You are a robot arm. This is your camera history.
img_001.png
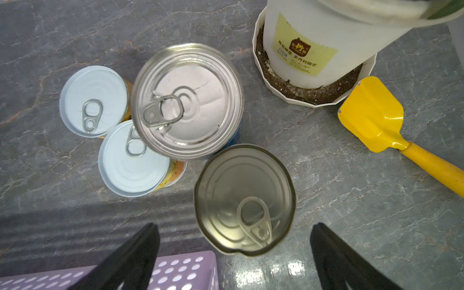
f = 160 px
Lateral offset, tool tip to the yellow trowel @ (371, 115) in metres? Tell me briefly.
Best guess: 0.180 meters to the right.
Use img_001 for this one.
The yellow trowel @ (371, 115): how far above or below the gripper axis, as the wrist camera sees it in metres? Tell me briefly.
Shift 0.020 meters up to line up.
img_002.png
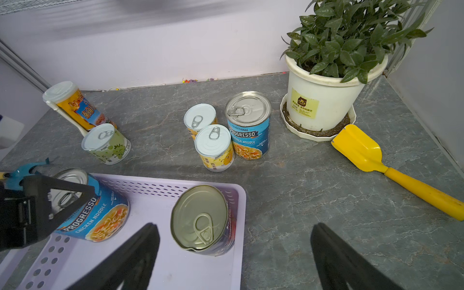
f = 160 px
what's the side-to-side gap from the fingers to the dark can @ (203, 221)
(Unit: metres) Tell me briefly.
0.037 meters to the left, approximately.
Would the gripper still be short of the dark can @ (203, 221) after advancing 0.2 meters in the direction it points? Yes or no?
No
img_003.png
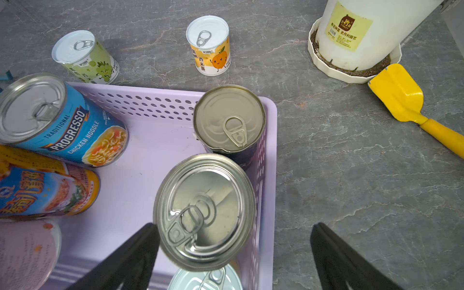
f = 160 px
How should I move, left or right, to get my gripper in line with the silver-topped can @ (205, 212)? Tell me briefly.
Left, no doubt.
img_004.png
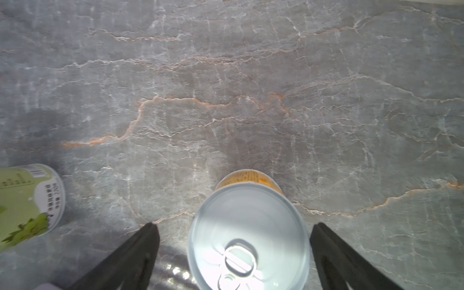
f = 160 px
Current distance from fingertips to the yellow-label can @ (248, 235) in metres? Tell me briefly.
Close to 0.010 meters.
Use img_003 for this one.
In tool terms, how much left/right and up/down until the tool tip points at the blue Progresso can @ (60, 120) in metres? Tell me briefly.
Adjust 0.196 meters to the left and 0.026 meters up.
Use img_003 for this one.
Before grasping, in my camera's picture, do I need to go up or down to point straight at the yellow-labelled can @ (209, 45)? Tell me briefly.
Should be up.
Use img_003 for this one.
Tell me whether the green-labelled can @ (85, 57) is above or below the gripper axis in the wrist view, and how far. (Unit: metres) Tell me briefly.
0.082 meters up.
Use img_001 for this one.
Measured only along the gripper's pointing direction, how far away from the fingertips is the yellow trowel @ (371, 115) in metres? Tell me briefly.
0.144 meters along the approach axis.
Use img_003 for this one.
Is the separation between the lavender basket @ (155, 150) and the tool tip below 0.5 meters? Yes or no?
Yes
